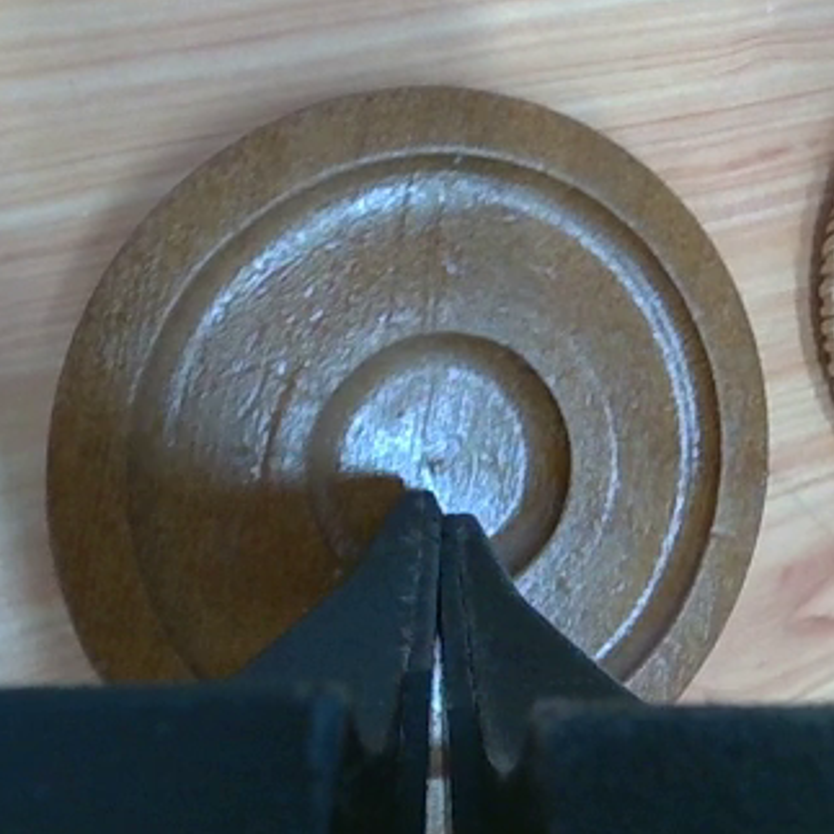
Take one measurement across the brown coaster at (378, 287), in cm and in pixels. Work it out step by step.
Physical size ≈ 10.6 cm
Edge pixels: (63, 374), (765, 401)
Size in the image = √((765 − 63)² + (401 − 374)²) = 703 px
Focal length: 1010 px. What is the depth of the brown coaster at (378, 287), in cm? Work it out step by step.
Depth = focal length × physical size ÷ size in the image = 1010 × 10.6 ÷ 703 = 15.2 cm
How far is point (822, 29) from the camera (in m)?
0.173
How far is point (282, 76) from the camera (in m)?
0.142
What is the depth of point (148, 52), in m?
0.136
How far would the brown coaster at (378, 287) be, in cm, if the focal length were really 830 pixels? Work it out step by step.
Depth = focal length × physical size ÷ size in the image = 830 × 10.6 ÷ 703 = 12.5 cm
